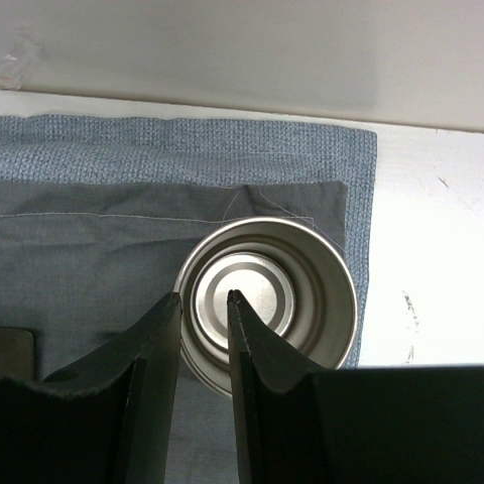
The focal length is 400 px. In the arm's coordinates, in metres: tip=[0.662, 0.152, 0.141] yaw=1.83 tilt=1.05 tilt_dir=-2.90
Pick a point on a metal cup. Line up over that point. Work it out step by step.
Metal cup: at (296, 292)
Spot straight below the gripper: (204, 301)
Gap right in the picture ≈ 0.044 m
Gap up in the picture ≈ 0.004 m
Picture right, in the arm's axes = (cos(yaw), sin(yaw)) = (cos(1.83), sin(1.83)) = (-0.256, 0.967)
Picture up, in the arm's axes = (-sin(yaw), cos(yaw)) = (-0.967, -0.256)
Move = gap right × picture right + gap up × picture up = 0.044 × (-0.256, 0.967) + 0.004 × (-0.967, -0.256) = (-0.015, 0.042) m
New position = tip + move = (0.662, 0.152) + (-0.015, 0.042) = (0.647, 0.194) m
Length of the move = √((-0.015)² + 0.042²) = 0.045 m
Lined up before the move (within 0.02 m)? 0.045 ≥ 0.02, so no
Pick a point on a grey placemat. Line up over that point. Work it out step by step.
Grey placemat: at (45, 232)
Spot straight below the gripper: (204, 301)
Gap right in the picture ≈ -0.088 m
Gap up in the picture ≈ 0.040 m
Picture right, in the arm's axes = (cos(yaw), sin(yaw)) = (cos(1.83), sin(1.83)) = (-0.256, 0.967)
Picture up, in the arm's axes = (-sin(yaw), cos(yaw)) = (-0.967, -0.256)
Move = gap right × picture right + gap up × picture up = -0.088 × (-0.256, 0.967) + 0.040 × (-0.967, -0.256) = (-0.016, -0.095) m
New position = tip + move = (0.662, 0.152) + (-0.016, -0.095) = (0.646, 0.057) m
Length of the move = √((-0.016)² + (-0.095)²) = 0.096 m
Lined up before the move (within 0.02 m)? 0.096 ≥ 0.02, so no
